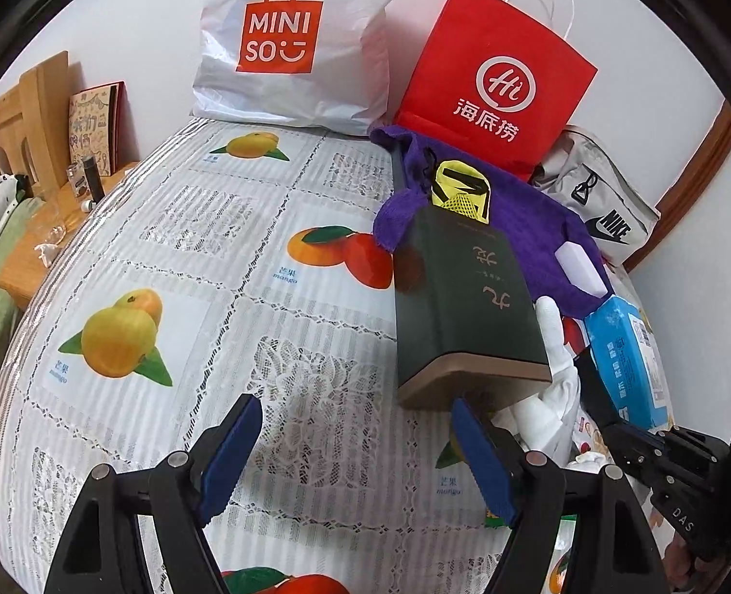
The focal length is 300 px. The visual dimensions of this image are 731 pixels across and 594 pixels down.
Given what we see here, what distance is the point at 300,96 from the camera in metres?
0.273

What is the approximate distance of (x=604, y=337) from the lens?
257 millimetres

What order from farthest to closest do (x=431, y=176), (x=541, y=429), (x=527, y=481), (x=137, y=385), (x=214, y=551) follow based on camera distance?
(x=431, y=176), (x=541, y=429), (x=137, y=385), (x=214, y=551), (x=527, y=481)

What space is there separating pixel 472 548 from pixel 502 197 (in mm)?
420

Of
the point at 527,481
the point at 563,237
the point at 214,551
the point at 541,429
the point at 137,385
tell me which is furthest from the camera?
the point at 563,237

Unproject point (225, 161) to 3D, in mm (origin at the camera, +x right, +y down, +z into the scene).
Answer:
(-139, -139, 255)

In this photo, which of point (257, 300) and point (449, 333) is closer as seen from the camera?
point (449, 333)

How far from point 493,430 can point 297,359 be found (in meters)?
0.118

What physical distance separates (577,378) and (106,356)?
1.005 feet

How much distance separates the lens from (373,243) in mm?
242

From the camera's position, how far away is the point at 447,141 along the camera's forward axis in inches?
14.77

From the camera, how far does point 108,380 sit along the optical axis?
11.8 centimetres

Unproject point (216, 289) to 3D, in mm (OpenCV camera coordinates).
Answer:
(-96, -6, 175)

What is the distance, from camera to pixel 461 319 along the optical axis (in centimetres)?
14.2

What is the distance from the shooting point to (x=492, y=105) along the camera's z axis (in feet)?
1.043

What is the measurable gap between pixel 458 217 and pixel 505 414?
5.47 inches

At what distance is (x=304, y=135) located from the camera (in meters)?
0.324

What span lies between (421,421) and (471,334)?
0.068 metres

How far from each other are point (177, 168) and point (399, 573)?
0.369m

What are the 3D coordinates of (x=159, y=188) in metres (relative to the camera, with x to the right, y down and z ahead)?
(-0.185, -0.103, 0.210)

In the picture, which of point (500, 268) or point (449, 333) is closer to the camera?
point (449, 333)

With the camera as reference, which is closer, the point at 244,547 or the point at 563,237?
the point at 244,547

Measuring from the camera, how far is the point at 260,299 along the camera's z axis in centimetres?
18.1
